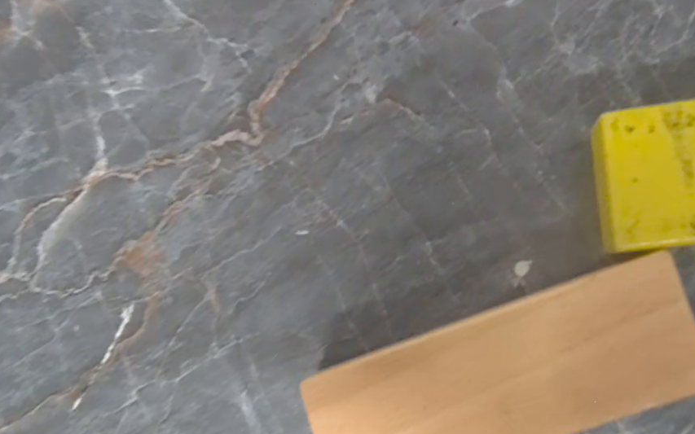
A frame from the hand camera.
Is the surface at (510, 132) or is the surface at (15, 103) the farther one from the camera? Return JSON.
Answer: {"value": "surface at (15, 103)"}
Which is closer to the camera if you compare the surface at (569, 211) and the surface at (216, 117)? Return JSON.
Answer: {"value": "surface at (569, 211)"}
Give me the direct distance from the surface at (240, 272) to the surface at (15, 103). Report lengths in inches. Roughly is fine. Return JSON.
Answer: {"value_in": 3}
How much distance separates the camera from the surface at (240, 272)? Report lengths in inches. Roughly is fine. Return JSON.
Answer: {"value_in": 6}
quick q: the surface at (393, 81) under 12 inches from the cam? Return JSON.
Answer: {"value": true}
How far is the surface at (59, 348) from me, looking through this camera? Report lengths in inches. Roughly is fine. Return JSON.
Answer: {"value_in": 7}
